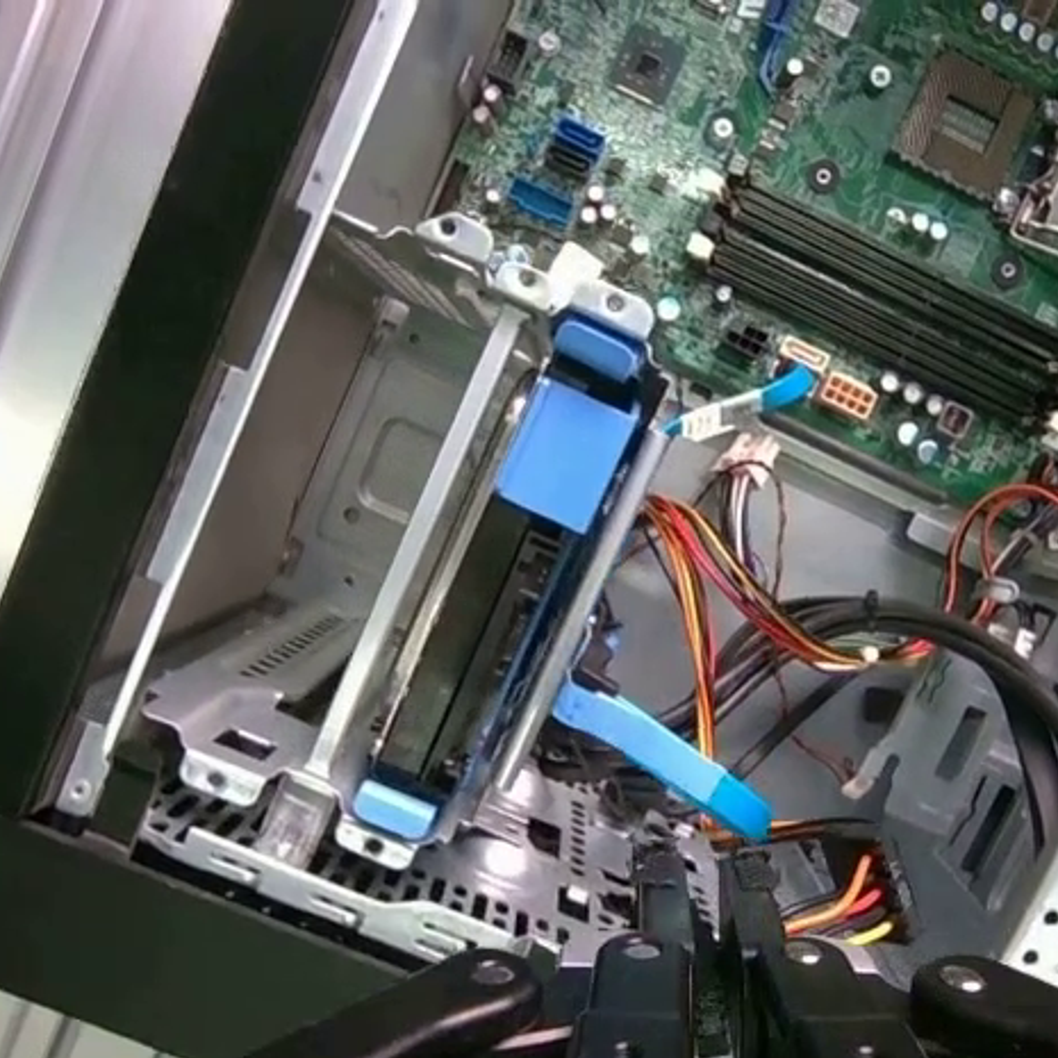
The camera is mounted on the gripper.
Does a 0.1 m opening suffice to grasp the chip at column 968, row 124 across its width?
yep
Depth of the motherboard from the viewer? [meters] Tell me briefly.
Maybe 0.320 m.
